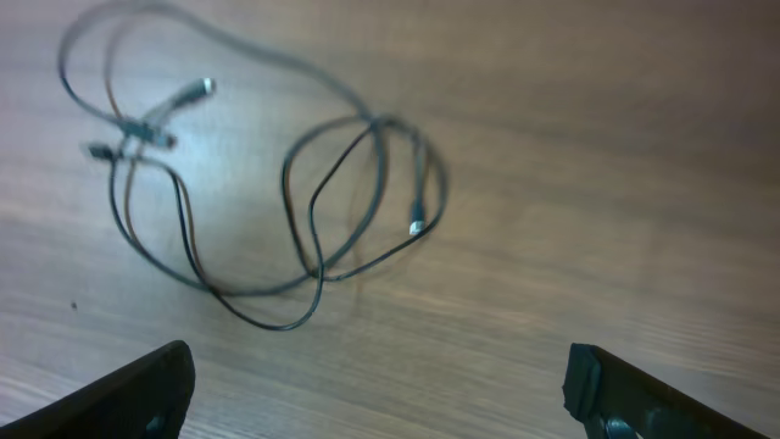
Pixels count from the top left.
[request] Is the gap between the fingertips and the small plug at (418,209) smaller than 40 centimeters?
[A] Yes
[B] No
[reply] [A] Yes
